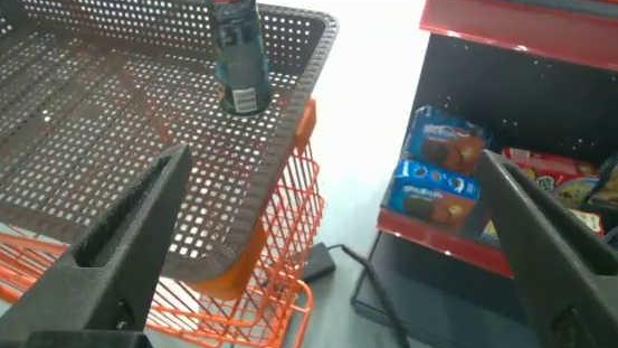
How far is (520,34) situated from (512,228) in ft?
0.817

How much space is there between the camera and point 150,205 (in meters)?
0.096

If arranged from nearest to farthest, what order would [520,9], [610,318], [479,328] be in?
1. [610,318]
2. [520,9]
3. [479,328]

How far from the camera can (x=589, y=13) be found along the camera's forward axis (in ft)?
0.899

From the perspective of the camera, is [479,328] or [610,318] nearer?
[610,318]

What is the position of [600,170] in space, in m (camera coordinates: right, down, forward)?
(0.410, -0.005, 0.520)

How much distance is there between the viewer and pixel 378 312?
80.9cm

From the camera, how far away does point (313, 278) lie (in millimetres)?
901

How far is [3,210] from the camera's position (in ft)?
0.887

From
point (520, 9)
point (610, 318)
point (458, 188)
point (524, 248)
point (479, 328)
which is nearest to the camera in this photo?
point (610, 318)

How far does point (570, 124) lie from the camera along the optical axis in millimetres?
515

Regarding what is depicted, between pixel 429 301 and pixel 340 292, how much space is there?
20.3 cm

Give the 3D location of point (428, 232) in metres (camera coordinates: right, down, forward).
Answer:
(0.184, 0.090, 0.566)

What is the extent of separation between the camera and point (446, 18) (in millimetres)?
307

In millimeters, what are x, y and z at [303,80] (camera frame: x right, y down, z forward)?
(-5, -84, 334)

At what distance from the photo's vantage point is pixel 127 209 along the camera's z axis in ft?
0.313

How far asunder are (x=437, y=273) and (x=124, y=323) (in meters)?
0.858

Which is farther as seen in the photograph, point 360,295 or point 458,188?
point 360,295

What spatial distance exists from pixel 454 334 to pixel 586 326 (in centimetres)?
79.2

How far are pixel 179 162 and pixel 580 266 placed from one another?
0.359ft

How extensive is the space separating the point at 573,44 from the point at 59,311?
1.160 ft

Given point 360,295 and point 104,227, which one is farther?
point 360,295

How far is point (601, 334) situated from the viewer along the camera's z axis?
0.238 ft
